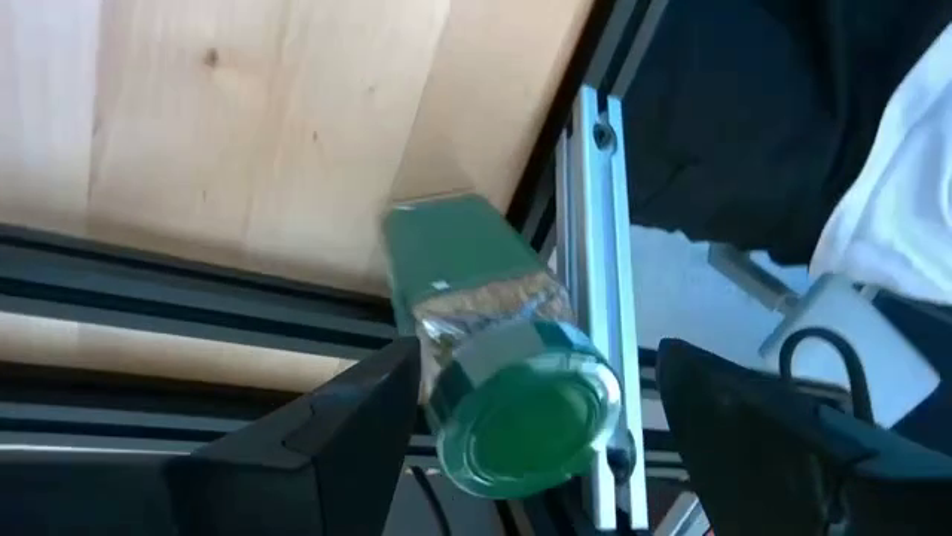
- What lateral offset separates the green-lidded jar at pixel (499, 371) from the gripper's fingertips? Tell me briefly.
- My estimate is 0.6 centimetres to the left.
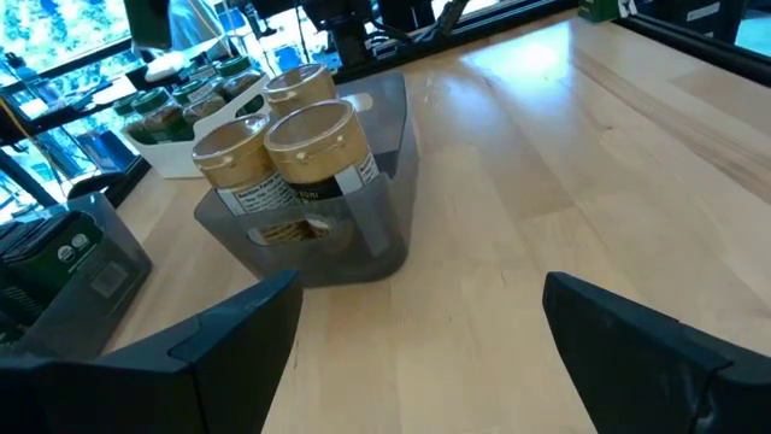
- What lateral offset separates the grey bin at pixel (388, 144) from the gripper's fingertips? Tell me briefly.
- My estimate is 1.1 centimetres to the left.
